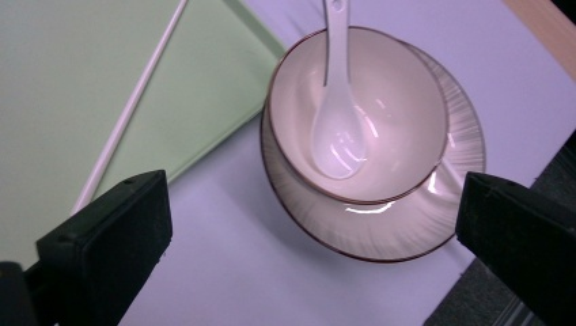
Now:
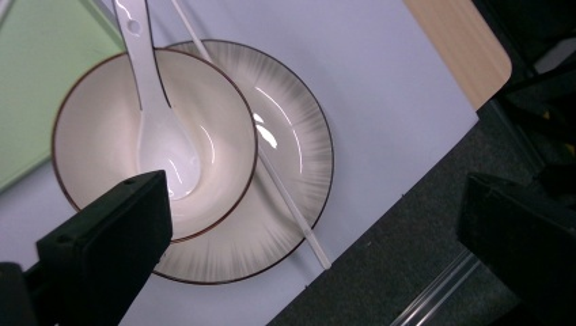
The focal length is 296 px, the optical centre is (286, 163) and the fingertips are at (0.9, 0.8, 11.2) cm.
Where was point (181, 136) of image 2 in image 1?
[351, 115]
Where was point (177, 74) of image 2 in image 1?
[362, 53]
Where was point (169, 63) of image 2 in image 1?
[353, 42]
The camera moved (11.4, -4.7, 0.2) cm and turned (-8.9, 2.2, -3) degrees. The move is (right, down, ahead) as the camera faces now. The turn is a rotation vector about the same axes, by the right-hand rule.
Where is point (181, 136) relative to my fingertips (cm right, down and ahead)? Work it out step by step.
In image 1: (351, 115)
Lens distortion: small
Without the rotation = (351, 115) rotated by (8.9, -2.2, 3) degrees = (345, 70)
Shift in x = 345 - 181 = 164 px
Pixels from centre = 345 - 286 = 59 px
Depth = (focal length * move right - pixels from centre * move ahead) / shift = (296 * 11.4 - 59 * 0.2) / 164 = (3374.4 - 11.8) / 164 = 3362.6 / 164 = 20.5 cm
Right of the camera = (x - centre x) * depth / focal length = (181 - 286) * 20.5 / 296 = -7.3 cm
Down from the camera = (y - centre y) * depth / focal length = (136 - 163) * 20.5 / 296 = -1.9 cm
Offset = (right, down, depth) - fingertips = (-7.3, -1.9, 20.5) - (0.9, 0.8, 11.2) = (-8.2, -2.7, 9.3) cm
Is that point where the fingertips would close? no
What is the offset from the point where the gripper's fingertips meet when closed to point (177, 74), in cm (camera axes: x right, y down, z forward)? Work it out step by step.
In image 1: (362, 53)
Lens distortion: small
Without the rotation = (362, 53) rotated by (8.9, -2.2, 3) degrees = (362, 3)
Shift in x = 362 - 177 = 185 px
Pixels from centre = 362 - 286 = 76 px
Depth = (focal length * move right - pixels from centre * move ahead) / shift = (296 * 11.4 - 76 * 0.2) / 185 = (3374.4 - 15.2) / 185 = 3359.2 / 185 = 18.2 cm
Right of the camera = (x - centre x) * depth / focal length = (177 - 286) * 18.2 / 296 = -6.7 cm
Down from the camera = (y - centre y) * depth / focal length = (74 - 163) * 18.2 / 296 = -5.5 cm
Offset = (right, down, depth) - fingertips = (-6.7, -5.5, 18.2) - (0.9, 0.8, 11.2) = (-7.6, -6.3, 7.0) cm
Is that point where the fingertips would close? no
